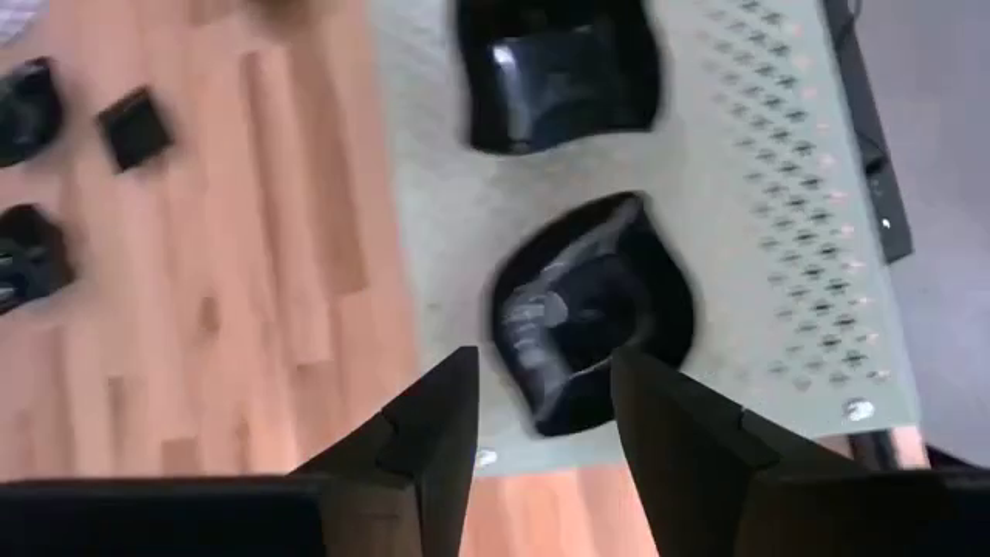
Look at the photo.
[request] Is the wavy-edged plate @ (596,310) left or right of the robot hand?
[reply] right
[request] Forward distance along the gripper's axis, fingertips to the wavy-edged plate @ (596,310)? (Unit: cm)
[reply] 11.1 cm
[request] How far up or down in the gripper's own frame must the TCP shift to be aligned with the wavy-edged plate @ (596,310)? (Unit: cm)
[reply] 3.7 cm down
